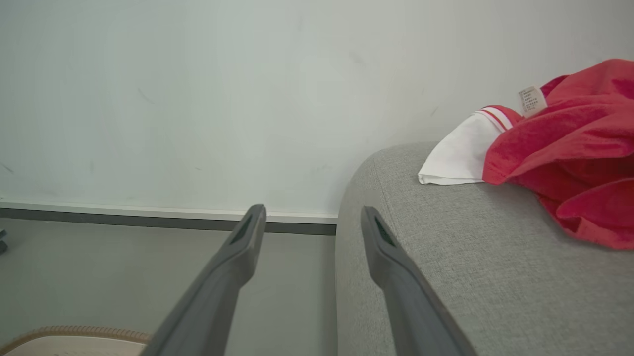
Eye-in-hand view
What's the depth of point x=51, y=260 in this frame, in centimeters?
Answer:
58 centimeters
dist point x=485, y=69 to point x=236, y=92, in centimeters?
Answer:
46 centimeters
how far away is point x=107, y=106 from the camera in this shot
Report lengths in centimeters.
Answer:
49 centimeters
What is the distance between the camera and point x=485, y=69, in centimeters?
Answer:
42 centimeters
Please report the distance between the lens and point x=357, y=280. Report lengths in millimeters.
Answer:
244 millimeters
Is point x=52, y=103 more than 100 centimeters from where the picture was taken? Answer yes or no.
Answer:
no
